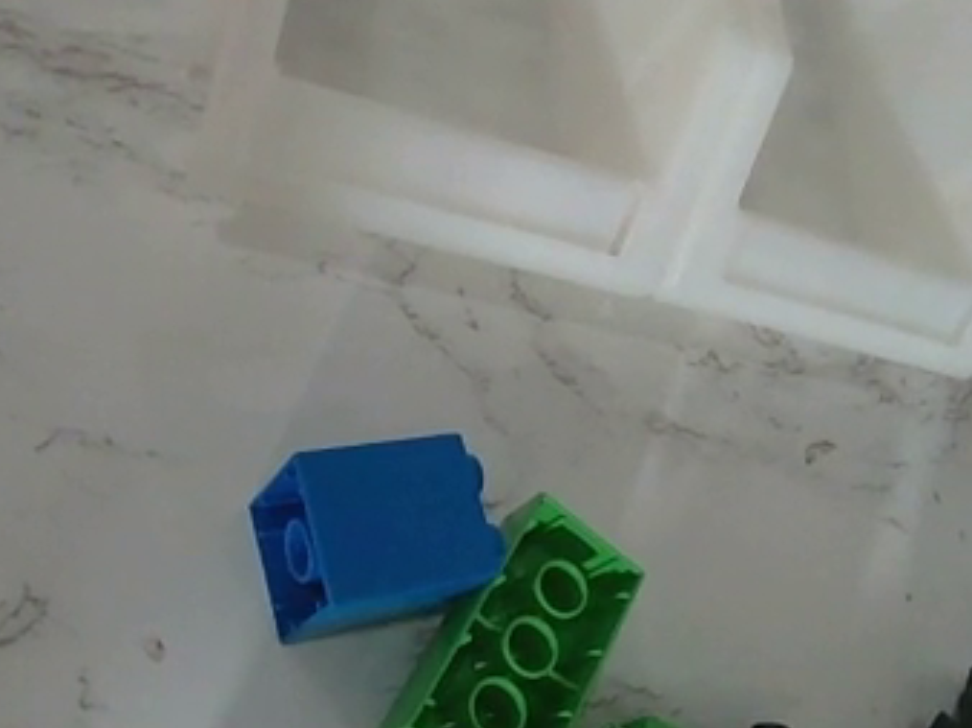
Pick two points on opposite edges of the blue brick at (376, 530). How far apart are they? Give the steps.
True size ~ 4.9 cm
Endpoints: (261, 555), (483, 508)
Size in the image = sqrt((483 - 261)**2 + (555 - 508)**2) = 227 px
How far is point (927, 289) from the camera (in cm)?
32.8
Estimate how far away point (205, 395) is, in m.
0.251
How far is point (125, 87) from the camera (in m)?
0.274
